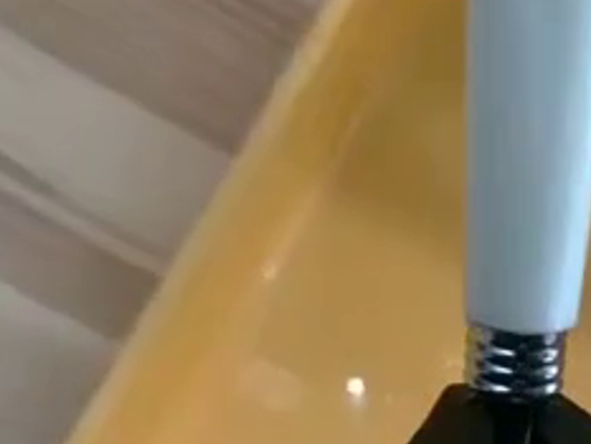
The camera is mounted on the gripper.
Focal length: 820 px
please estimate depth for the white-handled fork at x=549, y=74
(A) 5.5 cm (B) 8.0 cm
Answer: (B)
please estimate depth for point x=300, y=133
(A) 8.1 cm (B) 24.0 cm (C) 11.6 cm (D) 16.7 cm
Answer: (D)
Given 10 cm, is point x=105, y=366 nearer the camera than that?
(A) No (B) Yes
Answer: (A)
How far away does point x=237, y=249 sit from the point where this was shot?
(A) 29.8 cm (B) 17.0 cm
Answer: (B)
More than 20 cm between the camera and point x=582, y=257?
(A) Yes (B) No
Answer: (B)
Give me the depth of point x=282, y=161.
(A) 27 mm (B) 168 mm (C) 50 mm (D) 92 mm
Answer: (B)
